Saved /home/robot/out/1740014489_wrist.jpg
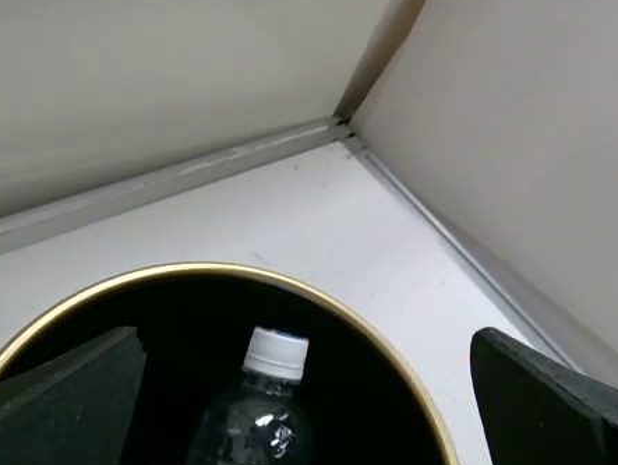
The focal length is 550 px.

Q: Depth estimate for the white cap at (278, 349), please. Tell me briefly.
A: 28.7 cm.
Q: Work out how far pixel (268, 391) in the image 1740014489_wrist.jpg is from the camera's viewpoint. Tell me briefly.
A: Roughly 28.0 cm from the viewpoint.
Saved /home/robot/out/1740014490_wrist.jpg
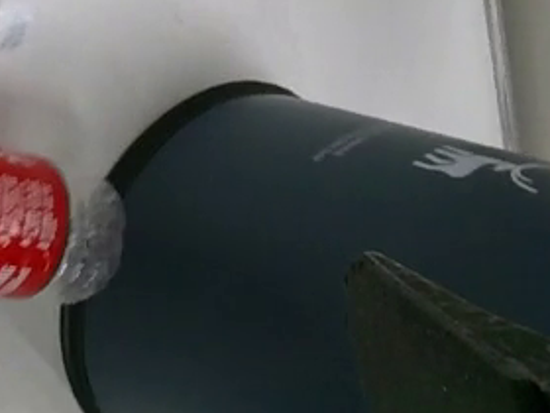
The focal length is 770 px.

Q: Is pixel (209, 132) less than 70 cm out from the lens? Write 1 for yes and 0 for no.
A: 1
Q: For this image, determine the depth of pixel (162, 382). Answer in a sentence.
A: It's roughly 34.7 cm from the lens.
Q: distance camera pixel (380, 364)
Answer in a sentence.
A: That's 13.5 cm.
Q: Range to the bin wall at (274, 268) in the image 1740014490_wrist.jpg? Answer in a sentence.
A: The bin wall at (274, 268) in the image 1740014490_wrist.jpg sits about 32.4 cm away.
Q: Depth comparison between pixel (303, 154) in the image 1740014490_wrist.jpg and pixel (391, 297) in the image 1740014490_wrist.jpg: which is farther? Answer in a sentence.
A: Pixel (303, 154) in the image 1740014490_wrist.jpg is the farther one.
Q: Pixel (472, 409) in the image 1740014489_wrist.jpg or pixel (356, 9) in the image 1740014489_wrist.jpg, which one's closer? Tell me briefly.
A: Pixel (472, 409) in the image 1740014489_wrist.jpg, by the look of it.
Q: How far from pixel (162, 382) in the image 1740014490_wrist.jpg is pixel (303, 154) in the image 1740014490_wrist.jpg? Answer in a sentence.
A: I get 12.2 cm.
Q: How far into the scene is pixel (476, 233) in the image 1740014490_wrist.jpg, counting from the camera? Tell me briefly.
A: Maybe 29.8 cm.
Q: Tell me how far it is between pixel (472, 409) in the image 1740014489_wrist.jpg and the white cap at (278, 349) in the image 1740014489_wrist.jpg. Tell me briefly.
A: Looks like 41.6 cm.
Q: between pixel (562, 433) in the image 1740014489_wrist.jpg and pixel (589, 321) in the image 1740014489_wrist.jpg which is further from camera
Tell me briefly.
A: Pixel (589, 321) in the image 1740014489_wrist.jpg, I'd say.
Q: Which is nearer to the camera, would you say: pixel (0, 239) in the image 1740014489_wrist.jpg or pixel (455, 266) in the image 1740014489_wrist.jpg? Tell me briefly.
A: Looks like pixel (0, 239) in the image 1740014489_wrist.jpg.
